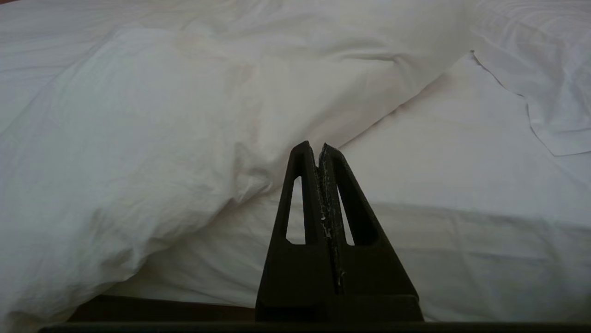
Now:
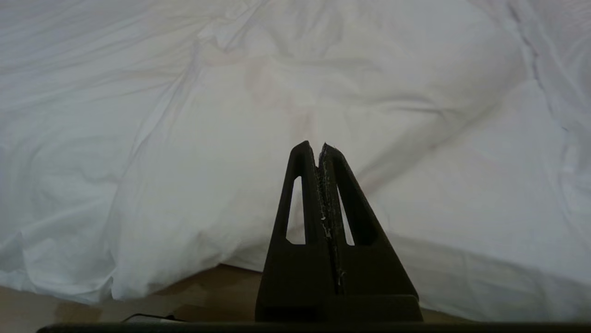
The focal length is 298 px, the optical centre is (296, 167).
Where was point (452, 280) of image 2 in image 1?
[445, 260]
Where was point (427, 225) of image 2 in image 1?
[403, 185]
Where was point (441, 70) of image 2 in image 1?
[389, 14]
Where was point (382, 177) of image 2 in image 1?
[342, 134]
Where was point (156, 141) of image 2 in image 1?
[47, 101]
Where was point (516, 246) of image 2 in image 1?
[510, 198]
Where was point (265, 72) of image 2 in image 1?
[198, 41]
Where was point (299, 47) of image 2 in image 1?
[238, 25]
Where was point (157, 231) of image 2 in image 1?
[31, 218]
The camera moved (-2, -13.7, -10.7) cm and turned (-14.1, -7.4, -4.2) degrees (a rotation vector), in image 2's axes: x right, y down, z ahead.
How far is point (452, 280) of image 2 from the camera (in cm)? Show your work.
Match in image 1: (445, 260)
Lens distortion: small
With the camera's turn undone = (445, 260) rotated by (14.1, 7.4, 4.2) degrees = (483, 200)
Parallax in y = 200 − 280 = -80 px
Pixels from centre = 200 − 167 = 33 px
Depth = (focal length × move down − pixels from centre × move ahead) / parallax = (298 × (-13.7) − 33 × (-10.7)) / (-80) = (-4082.6 − (-353.1)) / (-80) = -3729.5 / (-80) = 46.6 cm
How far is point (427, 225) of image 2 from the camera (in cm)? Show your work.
Match in image 1: (403, 185)
Lens distortion: small
With the camera's turn undone = (403, 185) rotated by (14.1, 7.4, 4.2) degrees = (452, 120)
Parallax in y = 120 − 225 = -105 px
Pixels from centre = 120 − 167 = -47 px
Depth = (focal length × move down − pixels from centre × move ahead) / parallax = (298 × (-13.7) − (-47) × (-10.7)) / (-105) = (-4082.6 − 502.9) / (-105) = -4585.5 / (-105) = 43.7 cm
